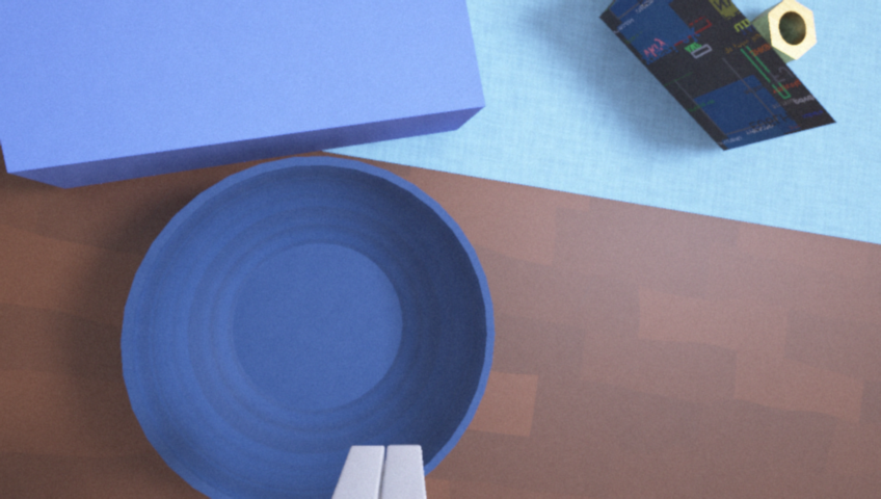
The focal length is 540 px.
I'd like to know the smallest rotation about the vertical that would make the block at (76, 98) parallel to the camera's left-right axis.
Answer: 11°
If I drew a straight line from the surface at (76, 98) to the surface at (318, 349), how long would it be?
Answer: 0.116 meters
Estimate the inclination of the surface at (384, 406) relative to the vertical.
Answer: 52°
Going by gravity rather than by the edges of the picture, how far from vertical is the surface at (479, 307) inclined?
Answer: 21°
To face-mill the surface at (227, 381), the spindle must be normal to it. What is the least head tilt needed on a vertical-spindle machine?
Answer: 33°
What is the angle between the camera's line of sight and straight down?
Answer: 14°
